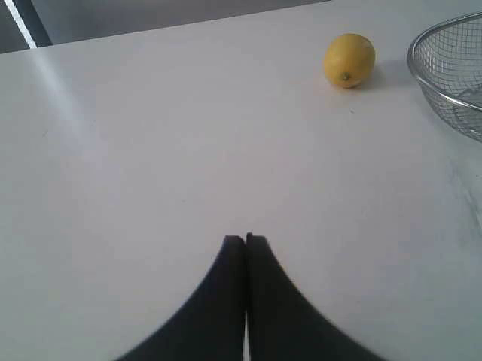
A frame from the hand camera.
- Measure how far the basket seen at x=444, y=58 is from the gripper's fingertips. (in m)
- 0.378 m
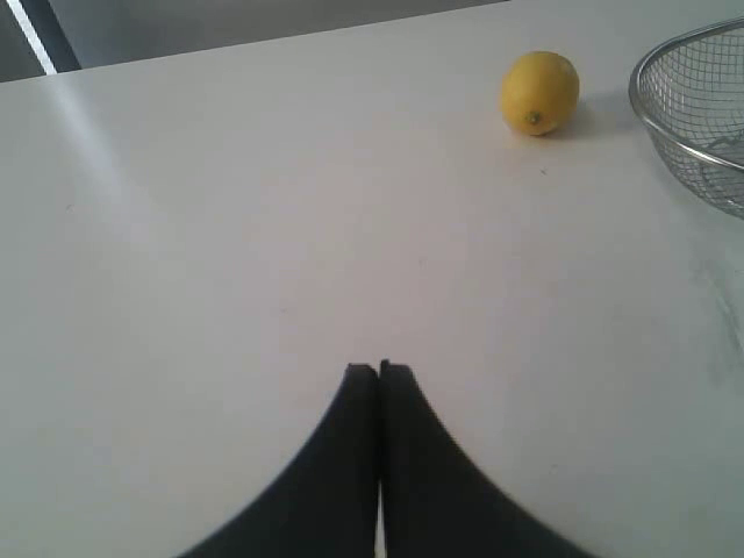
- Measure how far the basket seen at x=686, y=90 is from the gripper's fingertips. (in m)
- 0.378 m
